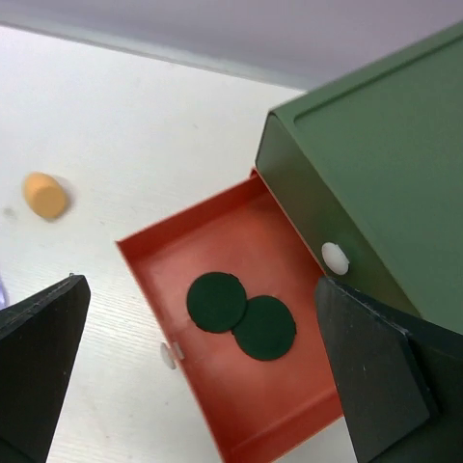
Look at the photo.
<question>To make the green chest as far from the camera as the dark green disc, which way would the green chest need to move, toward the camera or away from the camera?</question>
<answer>away from the camera</answer>
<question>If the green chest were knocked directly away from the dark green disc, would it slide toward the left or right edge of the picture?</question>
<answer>right</answer>
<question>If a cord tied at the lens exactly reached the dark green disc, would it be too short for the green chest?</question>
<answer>no</answer>
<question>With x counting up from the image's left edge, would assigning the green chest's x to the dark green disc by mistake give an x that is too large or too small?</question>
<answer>too large</answer>
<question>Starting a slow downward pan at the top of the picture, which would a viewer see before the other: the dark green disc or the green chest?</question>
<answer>the green chest</answer>
